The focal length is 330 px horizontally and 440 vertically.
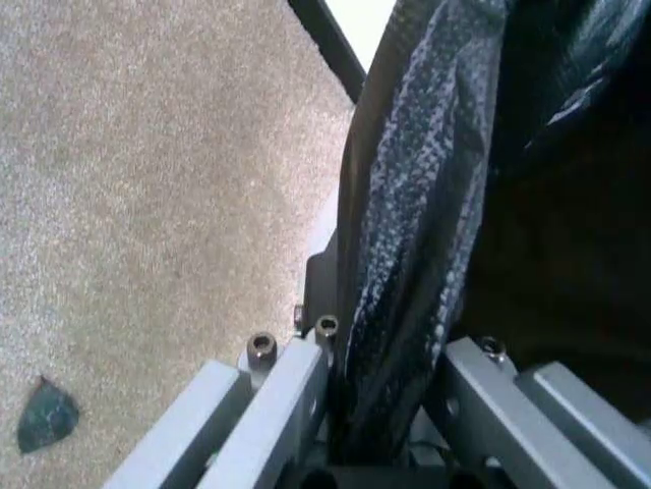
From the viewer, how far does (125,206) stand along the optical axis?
343mm

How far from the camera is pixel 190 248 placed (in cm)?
40.0

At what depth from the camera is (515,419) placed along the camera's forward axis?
2.59 inches

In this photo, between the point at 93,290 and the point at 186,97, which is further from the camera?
the point at 186,97

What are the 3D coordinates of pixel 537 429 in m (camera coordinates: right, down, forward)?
(0.042, 0.026, 0.064)

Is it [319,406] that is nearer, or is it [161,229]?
[319,406]

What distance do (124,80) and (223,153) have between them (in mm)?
124

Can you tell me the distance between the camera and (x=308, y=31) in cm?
53.1

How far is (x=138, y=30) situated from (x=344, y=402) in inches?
15.18

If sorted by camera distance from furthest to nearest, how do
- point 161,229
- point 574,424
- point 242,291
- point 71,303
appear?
point 242,291 → point 161,229 → point 71,303 → point 574,424

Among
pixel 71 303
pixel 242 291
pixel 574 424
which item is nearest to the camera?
pixel 574 424

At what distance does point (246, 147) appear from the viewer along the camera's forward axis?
1.496 feet

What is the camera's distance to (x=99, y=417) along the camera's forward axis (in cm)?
33.1

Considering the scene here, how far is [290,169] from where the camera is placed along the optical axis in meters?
0.52

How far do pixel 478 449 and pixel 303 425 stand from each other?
4.0 centimetres

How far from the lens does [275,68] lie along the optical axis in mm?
487

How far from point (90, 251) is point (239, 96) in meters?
0.23

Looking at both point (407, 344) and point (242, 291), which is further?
point (242, 291)

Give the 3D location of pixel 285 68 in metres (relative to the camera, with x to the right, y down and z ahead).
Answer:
(-0.058, -0.205, 0.501)

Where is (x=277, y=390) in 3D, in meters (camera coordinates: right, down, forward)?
(-0.010, 0.024, 0.074)

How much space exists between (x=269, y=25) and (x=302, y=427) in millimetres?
486

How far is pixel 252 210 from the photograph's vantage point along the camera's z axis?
0.47 m

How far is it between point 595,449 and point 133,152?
0.39 metres
